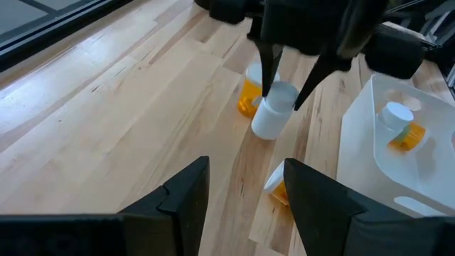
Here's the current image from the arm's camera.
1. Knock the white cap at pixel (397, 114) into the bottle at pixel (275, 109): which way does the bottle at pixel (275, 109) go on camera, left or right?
left
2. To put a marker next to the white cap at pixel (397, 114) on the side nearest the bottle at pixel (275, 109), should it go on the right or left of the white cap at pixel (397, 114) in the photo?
left
